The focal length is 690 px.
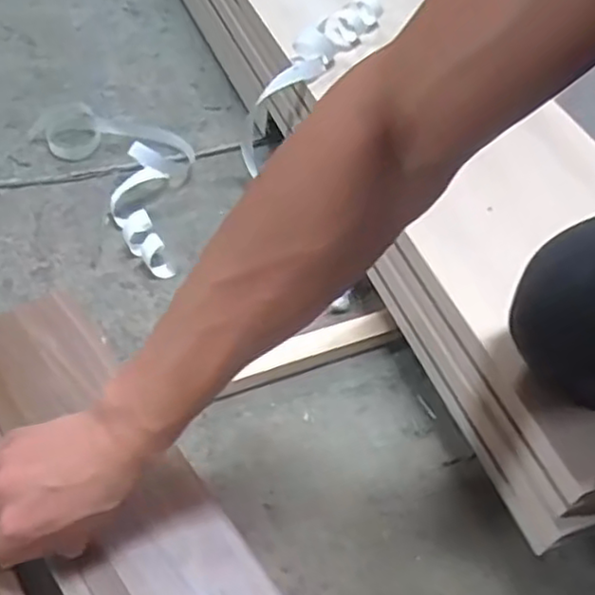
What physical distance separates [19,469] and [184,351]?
0.404 ft

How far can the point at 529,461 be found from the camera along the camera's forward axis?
20.17 inches

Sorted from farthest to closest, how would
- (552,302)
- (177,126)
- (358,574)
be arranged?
(177,126) → (358,574) → (552,302)

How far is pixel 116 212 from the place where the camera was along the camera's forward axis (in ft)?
2.445

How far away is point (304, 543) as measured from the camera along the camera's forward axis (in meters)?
0.538

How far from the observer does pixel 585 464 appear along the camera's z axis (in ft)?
1.578

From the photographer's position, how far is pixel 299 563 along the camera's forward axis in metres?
0.525

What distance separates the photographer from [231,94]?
91.1cm

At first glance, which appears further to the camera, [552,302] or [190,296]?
[552,302]

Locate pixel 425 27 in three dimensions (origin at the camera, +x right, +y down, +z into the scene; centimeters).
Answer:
(5.7, -12.0, 32.5)

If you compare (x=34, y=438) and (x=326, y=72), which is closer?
(x=34, y=438)

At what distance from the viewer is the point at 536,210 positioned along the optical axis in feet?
2.163

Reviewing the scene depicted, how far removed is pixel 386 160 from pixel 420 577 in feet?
1.115

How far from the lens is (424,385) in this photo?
656 millimetres

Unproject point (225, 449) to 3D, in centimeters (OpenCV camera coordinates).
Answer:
(-6.2, 13.0, 58.2)

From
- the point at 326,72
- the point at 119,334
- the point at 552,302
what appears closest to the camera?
the point at 552,302

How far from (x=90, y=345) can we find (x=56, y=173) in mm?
299

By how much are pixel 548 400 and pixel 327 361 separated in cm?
20.9

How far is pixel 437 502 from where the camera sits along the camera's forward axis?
0.571m

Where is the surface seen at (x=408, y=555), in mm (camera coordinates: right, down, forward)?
(87, 203, 539)

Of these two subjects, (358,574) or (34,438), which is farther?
(358,574)

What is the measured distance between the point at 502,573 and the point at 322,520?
0.470ft

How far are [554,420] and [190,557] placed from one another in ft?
0.896
